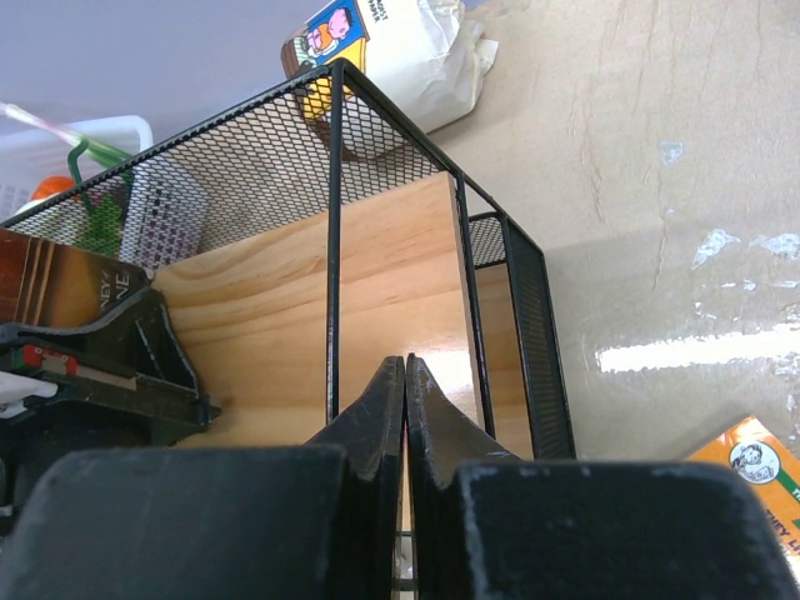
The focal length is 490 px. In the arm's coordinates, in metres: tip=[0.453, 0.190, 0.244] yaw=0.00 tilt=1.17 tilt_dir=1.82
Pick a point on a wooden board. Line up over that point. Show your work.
Wooden board: pixel (245, 300)
Where the gripper would land: (480, 381)
Gap right in the image: about -0.130 m
Gap up in the image: about 0.047 m
Image right, in the arm's axes = (cos(yaw), sin(yaw)) = (cos(0.00), sin(0.00)) = (1.000, 0.000)
Image up, in the arm's axes = (-sin(yaw), cos(yaw)) = (0.000, 1.000)
Move = gap right * image right + gap up * image up = -0.130 * (1.000, 0.000) + 0.047 * (0.000, 1.000) = (-0.130, 0.047) m
Goal = tip + move = (0.453, 0.190) + (-0.130, 0.047) = (0.323, 0.237) m
Length of the move = sqrt((-0.130)^2 + 0.047^2) = 0.138 m
Lined up to begin with (within 0.02 m)? 0.138 >= 0.02, so no
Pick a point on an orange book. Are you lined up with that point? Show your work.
Orange book: pixel (748, 449)
Where the gripper would land: (480, 381)
Gap right in the image: about 0.099 m
Gap up in the image: about -0.031 m
Image right, in the arm's axes = (cos(yaw), sin(yaw)) = (cos(0.00), sin(0.00)) = (1.000, 0.000)
Image up, in the arm's axes = (-sin(yaw), cos(yaw)) = (0.000, 1.000)
Move = gap right * image right + gap up * image up = 0.099 * (1.000, 0.000) + (-0.031) * (0.000, 1.000) = (0.099, -0.031) m
Goal = tip + move = (0.453, 0.190) + (0.099, -0.031) = (0.552, 0.159) m
Length of the move = sqrt(0.099^2 + (-0.031)^2) = 0.104 m
Lined up (within 0.02 m)? 0.104 >= 0.02, so no
